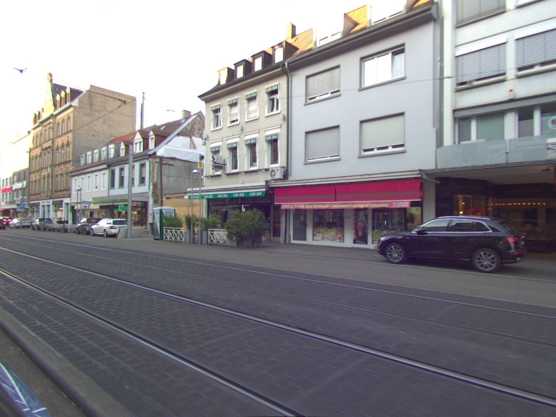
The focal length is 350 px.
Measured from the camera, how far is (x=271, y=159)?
2259 cm

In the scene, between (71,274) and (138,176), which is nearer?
(71,274)

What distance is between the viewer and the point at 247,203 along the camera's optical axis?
23.4m

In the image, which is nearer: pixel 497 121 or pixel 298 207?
pixel 497 121

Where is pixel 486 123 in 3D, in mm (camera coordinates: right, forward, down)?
(8791, 14403, -3488)

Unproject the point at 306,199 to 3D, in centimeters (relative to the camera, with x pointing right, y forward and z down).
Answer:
(149, 1811, -46)

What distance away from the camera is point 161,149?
3318 centimetres

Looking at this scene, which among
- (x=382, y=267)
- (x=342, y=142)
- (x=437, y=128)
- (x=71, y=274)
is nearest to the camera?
(x=71, y=274)

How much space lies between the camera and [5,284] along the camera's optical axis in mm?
7345

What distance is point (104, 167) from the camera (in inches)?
1547

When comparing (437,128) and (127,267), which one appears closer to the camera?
(127,267)

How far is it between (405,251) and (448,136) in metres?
6.13

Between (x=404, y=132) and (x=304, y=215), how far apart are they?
7.03 meters

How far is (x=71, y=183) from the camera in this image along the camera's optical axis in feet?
155

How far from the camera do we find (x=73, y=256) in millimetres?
12634

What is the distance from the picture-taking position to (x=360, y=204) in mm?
15926

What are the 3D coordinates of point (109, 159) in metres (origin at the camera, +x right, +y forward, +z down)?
(-19.56, 40.94, -5.56)

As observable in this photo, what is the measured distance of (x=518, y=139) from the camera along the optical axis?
498 inches

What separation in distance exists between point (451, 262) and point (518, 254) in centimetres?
184

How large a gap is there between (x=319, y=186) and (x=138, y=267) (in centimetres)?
995

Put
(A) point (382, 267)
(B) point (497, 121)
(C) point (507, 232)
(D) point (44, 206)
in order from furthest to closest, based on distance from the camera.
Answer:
(D) point (44, 206) > (B) point (497, 121) > (A) point (382, 267) > (C) point (507, 232)

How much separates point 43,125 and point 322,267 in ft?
201

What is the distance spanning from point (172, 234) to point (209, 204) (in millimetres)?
4559
